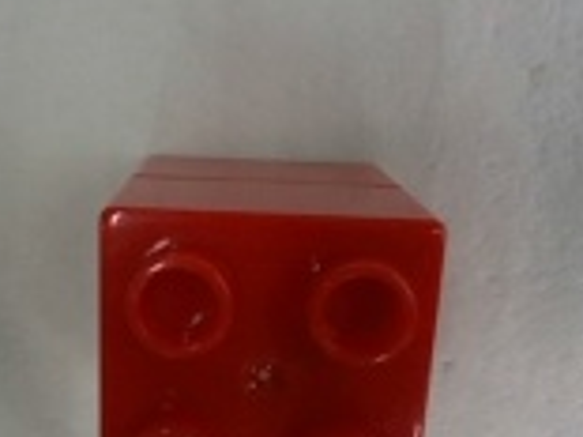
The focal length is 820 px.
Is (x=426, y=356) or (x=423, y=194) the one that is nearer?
(x=426, y=356)

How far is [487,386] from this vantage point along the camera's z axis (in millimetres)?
122

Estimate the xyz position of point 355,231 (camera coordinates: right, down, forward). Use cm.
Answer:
(0.5, 0.1, 7.4)

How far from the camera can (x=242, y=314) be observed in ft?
0.243

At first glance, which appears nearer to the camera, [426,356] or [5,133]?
[426,356]

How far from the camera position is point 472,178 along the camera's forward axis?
0.116 m

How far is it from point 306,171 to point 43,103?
3.6 centimetres

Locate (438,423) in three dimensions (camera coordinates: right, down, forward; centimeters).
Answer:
(2.1, 3.1, 12.2)

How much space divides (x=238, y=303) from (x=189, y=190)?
0.58 inches

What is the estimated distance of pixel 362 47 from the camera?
11.1cm

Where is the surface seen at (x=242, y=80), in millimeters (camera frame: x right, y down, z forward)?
(-7, -18, 110)

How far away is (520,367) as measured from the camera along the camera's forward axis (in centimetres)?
12.2

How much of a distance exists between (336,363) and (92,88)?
5.4cm

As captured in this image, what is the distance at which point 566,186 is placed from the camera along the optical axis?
4.64 inches

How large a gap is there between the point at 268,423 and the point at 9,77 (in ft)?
0.198

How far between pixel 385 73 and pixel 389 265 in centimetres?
4.5

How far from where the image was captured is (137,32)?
108 millimetres

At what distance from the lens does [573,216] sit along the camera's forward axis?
0.119 metres

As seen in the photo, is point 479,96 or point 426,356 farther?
point 479,96

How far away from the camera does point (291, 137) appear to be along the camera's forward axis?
112mm

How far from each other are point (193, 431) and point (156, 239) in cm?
1.8
